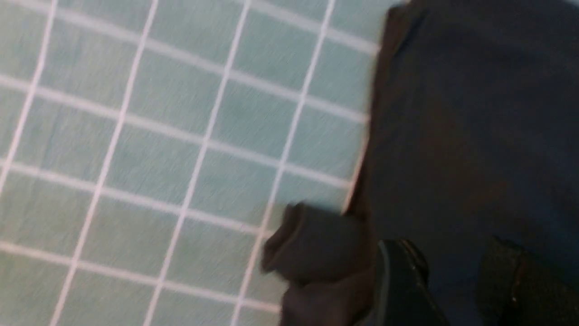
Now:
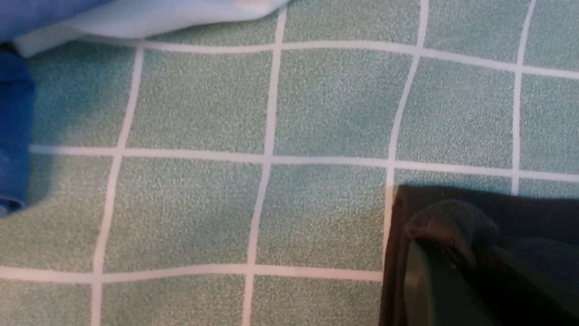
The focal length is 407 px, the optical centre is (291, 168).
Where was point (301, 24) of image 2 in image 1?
out of view
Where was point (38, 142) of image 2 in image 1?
out of view
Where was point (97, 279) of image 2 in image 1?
out of view
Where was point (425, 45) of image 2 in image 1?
out of view
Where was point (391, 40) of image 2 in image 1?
out of view
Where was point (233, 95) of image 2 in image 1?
out of view
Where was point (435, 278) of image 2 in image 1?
on the gripper
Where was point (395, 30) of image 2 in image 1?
out of view
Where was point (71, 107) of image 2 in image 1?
out of view
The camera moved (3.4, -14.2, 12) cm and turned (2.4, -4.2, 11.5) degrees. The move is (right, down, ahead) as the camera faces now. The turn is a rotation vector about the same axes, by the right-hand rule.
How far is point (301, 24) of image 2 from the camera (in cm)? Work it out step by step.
Same point in image 1: out of view, so can't triangulate
Depth by eye ≈ 14.0 cm
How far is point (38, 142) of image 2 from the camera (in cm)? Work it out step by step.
Same point in image 1: out of view, so can't triangulate
Depth by eye ≈ 12.7 cm
